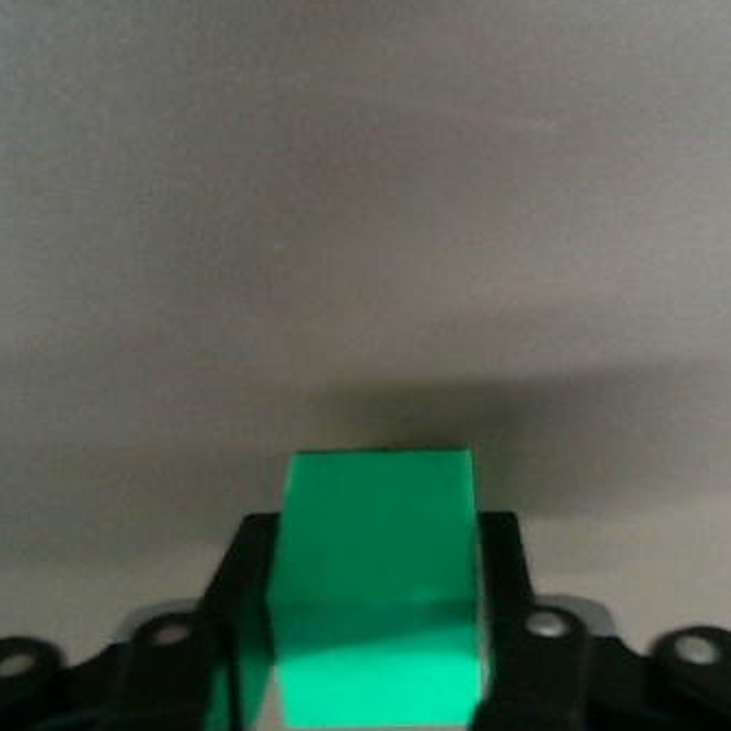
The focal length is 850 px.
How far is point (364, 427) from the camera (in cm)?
16.6
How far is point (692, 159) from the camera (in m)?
0.140
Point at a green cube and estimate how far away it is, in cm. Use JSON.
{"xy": [375, 573], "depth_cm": 13.8}
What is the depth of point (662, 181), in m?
0.142
